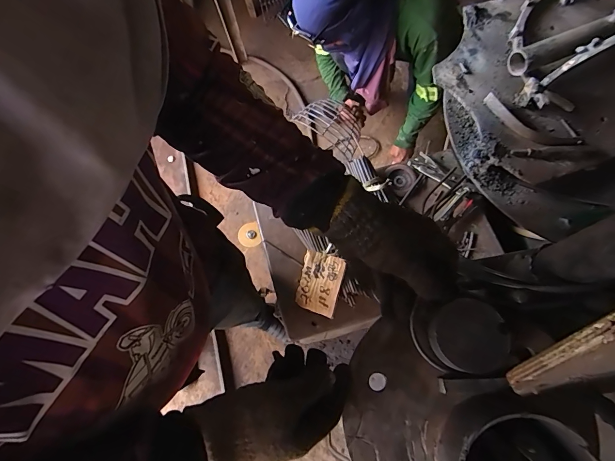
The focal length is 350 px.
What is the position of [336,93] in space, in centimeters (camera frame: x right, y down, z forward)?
(10.5, -50.6, 128.2)

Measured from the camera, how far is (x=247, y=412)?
0.283m

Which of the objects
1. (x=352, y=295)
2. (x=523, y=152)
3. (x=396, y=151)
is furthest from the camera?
(x=396, y=151)

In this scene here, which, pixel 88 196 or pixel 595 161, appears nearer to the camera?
pixel 88 196

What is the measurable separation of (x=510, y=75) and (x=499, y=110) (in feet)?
0.226

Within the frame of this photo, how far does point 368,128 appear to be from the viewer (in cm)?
146.6

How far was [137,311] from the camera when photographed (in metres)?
0.256

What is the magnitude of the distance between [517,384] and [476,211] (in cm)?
57.0

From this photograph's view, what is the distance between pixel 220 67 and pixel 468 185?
660 millimetres

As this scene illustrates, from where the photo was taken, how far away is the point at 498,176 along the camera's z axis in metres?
0.484

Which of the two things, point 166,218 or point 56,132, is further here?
point 166,218

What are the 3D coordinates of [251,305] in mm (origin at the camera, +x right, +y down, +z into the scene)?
(-115, 154, 714)

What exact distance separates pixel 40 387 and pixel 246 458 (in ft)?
0.518

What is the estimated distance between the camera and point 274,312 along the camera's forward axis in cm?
116.3

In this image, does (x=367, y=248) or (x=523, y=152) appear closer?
(x=367, y=248)

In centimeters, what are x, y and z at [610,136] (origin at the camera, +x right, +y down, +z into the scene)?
(42.9, -13.3, 49.2)

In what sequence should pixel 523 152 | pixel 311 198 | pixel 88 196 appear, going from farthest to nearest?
pixel 523 152 > pixel 311 198 > pixel 88 196

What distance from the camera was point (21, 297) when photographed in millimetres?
154

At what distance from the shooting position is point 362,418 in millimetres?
360

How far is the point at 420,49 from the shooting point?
3.242ft

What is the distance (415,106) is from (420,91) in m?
0.056

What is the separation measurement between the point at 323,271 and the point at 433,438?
1.246 feet

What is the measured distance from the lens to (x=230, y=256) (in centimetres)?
59.8
